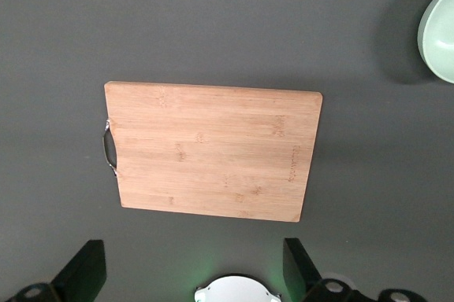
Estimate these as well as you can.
The distance from the camera to the wooden cutting board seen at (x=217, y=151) is 49.9 cm.
The TCP must translate sideways to align with the wooden cutting board, by 1.5 cm right.
The distance separating the pale green bowl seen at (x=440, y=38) from the fingertips is 43.1 cm.
